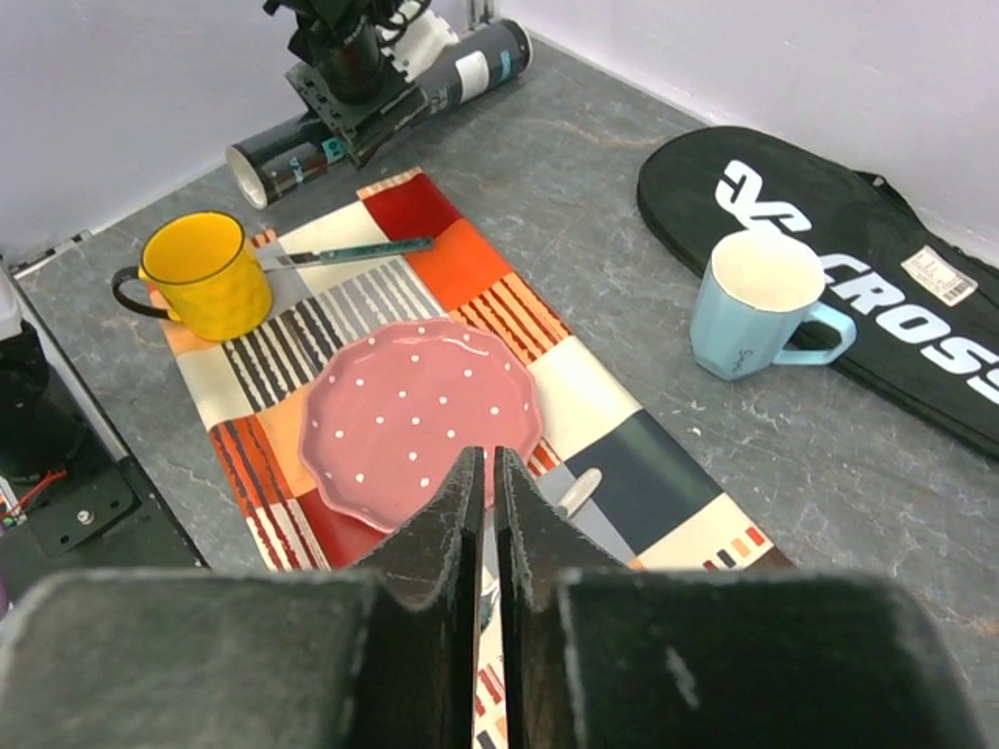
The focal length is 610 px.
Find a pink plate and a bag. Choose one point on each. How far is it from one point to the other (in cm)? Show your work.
Pink plate: at (417, 390), depth ≈ 52.2 cm
Bag: at (921, 300), depth ≈ 56.7 cm
Difference across the image ≈ 47.4 cm
Depth difference = 56.7 - 52.2 = 4.5 cm
Straight-line distance = √(difference across the image² + depth difference²) = √(47.4² + 4.5²) = 47.6 cm
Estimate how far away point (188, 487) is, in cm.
49.0
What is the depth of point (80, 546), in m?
0.46
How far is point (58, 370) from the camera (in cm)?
56.2
